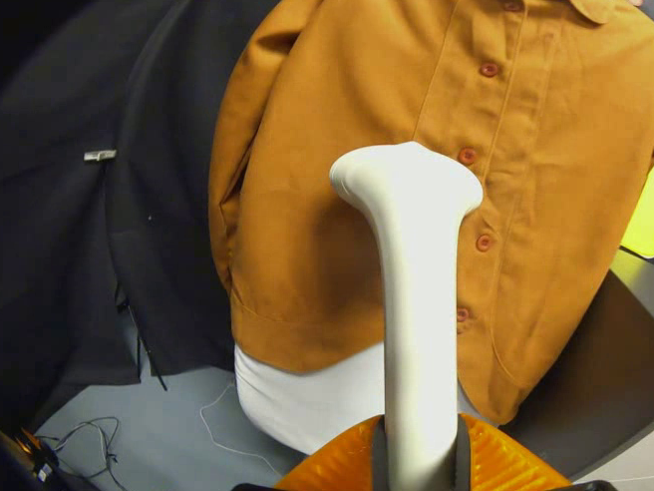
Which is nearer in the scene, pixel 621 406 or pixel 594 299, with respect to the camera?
pixel 621 406

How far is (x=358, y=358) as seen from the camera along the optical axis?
0.304 meters

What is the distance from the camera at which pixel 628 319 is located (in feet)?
0.519

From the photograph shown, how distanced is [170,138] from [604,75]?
91.6 centimetres

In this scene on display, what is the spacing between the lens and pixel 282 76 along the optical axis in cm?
26.0

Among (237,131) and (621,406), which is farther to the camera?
(237,131)

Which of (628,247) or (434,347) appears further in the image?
(628,247)

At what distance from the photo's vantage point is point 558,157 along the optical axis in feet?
0.702

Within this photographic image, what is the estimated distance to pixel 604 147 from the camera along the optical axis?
194 mm

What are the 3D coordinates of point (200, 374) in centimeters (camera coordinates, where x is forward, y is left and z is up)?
(131.6, 62.2, -63.0)

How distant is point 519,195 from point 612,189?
9.0 cm

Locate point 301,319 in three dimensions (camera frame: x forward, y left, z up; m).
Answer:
(0.311, 0.027, -0.081)

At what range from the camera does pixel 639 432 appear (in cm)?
9.3

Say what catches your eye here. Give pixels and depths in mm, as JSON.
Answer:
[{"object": "white garment steamer", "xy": [419, 304], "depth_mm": 117}, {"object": "brown jacket", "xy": [337, 96], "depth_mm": 255}, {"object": "grey floor", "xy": [178, 424], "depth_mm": 1055}]

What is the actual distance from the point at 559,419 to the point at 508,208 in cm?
22.8

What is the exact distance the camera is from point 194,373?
131.7cm

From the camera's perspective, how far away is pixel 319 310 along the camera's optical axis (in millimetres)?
304

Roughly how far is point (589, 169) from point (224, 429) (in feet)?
4.615
